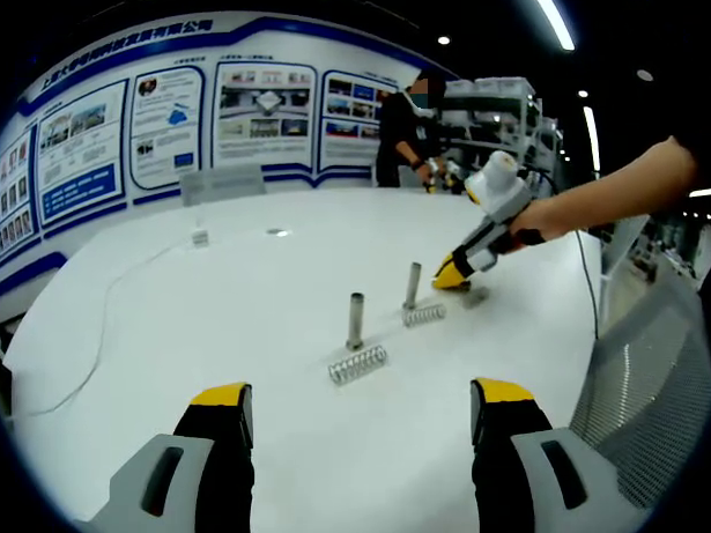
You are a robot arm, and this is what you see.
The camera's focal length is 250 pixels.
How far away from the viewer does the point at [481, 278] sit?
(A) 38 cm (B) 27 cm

A

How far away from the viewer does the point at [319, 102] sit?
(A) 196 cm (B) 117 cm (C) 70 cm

A

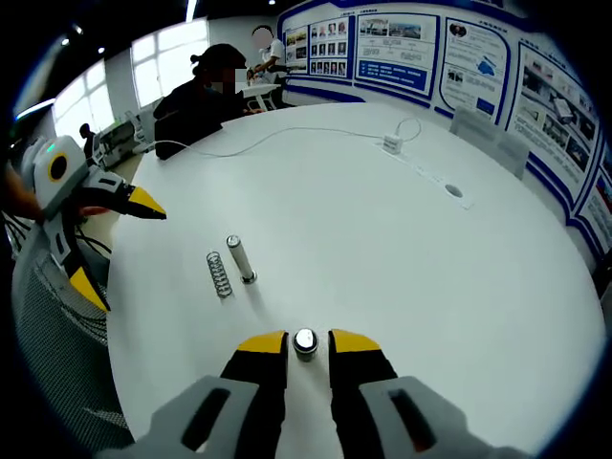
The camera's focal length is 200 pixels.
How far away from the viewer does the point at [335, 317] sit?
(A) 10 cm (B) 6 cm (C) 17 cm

C

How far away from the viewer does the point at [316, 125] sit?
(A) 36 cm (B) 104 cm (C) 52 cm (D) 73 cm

C

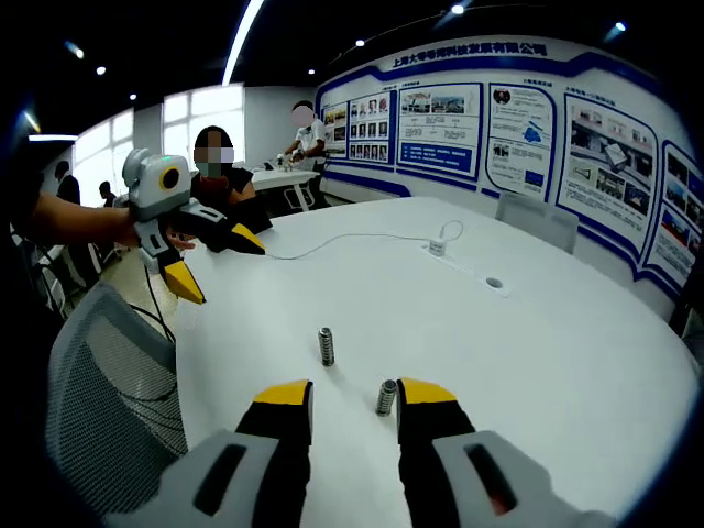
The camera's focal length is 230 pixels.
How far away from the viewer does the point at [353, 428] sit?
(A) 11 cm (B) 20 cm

B

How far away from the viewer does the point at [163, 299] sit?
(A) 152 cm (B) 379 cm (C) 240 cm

A

